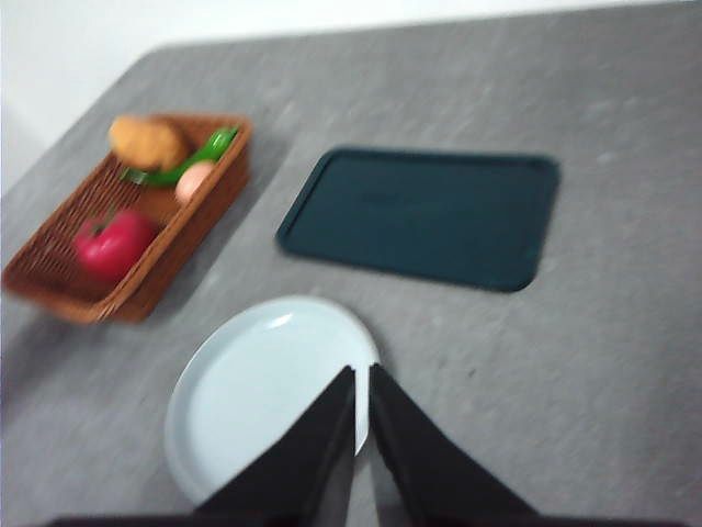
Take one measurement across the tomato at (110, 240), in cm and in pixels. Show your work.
Real span ~ 7.8 cm
Opposite edges: (89, 271), (133, 210)
Span in the image = sqrt((133 - 89)**2 + (271 - 210)**2) = 75 px
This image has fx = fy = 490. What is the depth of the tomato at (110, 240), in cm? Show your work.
Depth = focal length * real span / span in the image = 490 * 7.8 / 75 = 51.0 cm
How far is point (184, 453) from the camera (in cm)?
40.0
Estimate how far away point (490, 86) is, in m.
0.591
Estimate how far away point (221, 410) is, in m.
0.424
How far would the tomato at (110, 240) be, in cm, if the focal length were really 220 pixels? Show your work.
Depth = focal length * real span / span in the image = 220 * 7.8 / 75 = 22.9 cm
